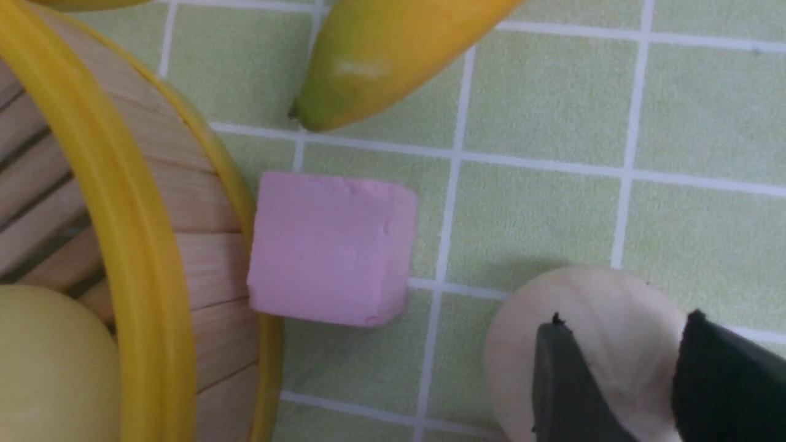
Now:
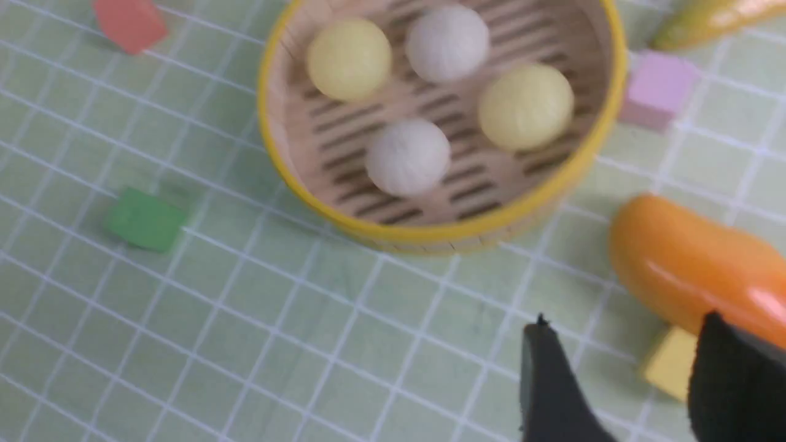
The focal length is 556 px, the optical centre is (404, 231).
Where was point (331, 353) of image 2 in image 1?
out of view
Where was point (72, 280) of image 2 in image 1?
out of view
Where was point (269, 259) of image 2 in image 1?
out of view
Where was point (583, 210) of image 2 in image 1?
out of view
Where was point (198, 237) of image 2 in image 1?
out of view
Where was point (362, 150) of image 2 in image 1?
out of view
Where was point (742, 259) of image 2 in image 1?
out of view
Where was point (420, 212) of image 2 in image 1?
out of view
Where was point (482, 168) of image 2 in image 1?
out of view
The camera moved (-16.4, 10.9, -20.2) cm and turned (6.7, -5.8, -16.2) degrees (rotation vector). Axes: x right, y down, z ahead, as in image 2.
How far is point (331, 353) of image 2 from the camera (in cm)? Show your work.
In image 1: out of view, so can't triangulate
Depth by eye ≈ 38.3 cm
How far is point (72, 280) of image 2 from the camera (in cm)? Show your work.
In image 1: out of view, so can't triangulate
Depth by eye ≈ 44.4 cm
